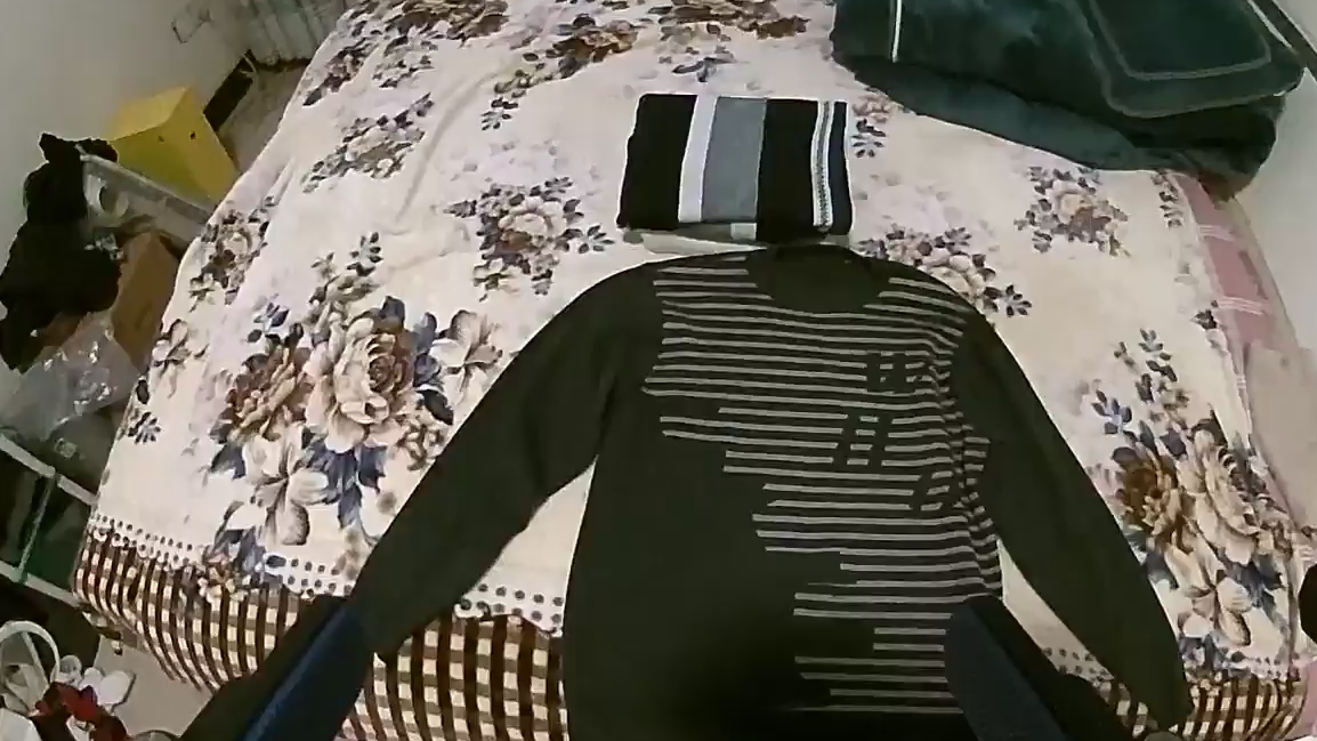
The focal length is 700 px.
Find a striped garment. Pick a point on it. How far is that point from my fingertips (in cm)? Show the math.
Where the fingertips would meet: pixel (649, 578), depth ≈ 13.1 cm
Striped garment: pixel (740, 168), depth ≈ 85.4 cm
Ahead = object depth - fingertip depth = 85.4 - 13.1 = 72.3 cm
Right of the fingertips ≈ 11.3 cm
Down from the fingertips ≈ -32.2 cm
Straight-line distance = sqrt(ahead^2 + right^2 + down^2) = sqrt(72.3^2 + 11.3^2 + (-32.2)^2) = 79.9 cm
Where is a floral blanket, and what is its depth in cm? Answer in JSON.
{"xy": [429, 199], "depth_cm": 97.6}
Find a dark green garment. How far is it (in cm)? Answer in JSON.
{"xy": [1076, 18], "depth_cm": 88.3}
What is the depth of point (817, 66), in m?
1.08
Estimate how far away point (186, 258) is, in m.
1.00
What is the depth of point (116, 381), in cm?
121.5
